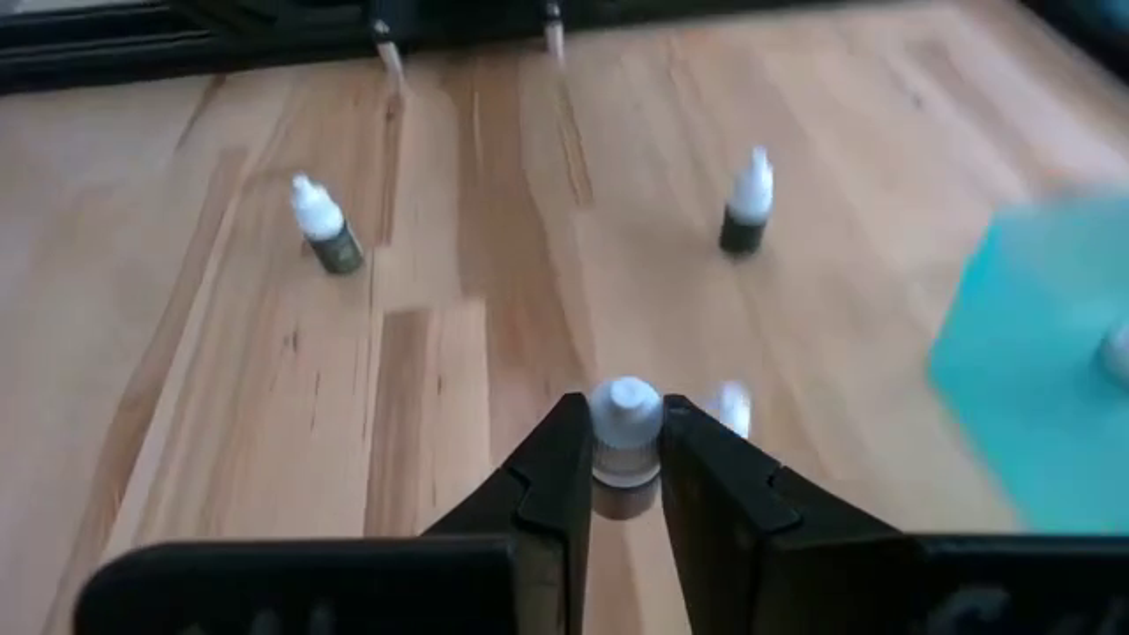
Prompt: where is the bottle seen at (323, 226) relative to the camera? answer as x, y, z in centimeters, using x right, y down, z forward.
Response: [-10.4, -3.9, 24.1]

